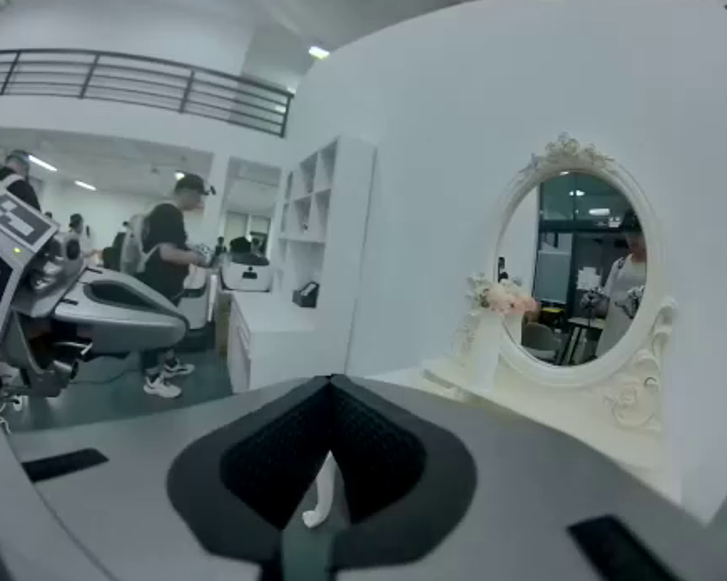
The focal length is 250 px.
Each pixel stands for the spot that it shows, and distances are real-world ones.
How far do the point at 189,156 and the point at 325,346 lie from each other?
332.1cm

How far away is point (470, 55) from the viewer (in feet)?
2.570

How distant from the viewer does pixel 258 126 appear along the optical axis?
115.30 inches

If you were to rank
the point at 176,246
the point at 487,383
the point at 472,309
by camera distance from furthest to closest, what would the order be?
1. the point at 176,246
2. the point at 472,309
3. the point at 487,383

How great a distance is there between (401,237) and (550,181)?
67.5 cm

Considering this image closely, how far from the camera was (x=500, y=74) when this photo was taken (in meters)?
0.698

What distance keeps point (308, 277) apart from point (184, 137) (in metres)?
2.749

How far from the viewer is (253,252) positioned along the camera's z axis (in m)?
2.668

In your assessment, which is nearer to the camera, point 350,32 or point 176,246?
point 176,246

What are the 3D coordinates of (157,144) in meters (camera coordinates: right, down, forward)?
(-2.671, -1.855, 2.304)

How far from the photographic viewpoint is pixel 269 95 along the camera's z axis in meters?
2.881

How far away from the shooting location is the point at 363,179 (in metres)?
1.359

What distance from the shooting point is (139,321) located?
0.485 ft

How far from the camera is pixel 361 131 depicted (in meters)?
1.484

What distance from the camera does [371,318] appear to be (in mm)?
1369

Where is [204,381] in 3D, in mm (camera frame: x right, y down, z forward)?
(-1262, 785, 1803)

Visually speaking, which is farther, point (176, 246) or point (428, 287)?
point (176, 246)

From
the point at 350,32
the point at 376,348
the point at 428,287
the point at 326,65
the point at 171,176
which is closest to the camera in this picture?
the point at 428,287

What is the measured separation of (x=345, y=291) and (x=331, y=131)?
1390 mm

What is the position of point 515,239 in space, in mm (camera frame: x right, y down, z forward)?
(507, -155, 777)

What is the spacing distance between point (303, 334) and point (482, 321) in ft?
3.082

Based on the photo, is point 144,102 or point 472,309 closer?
point 472,309

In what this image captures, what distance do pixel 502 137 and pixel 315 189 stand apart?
1084 millimetres
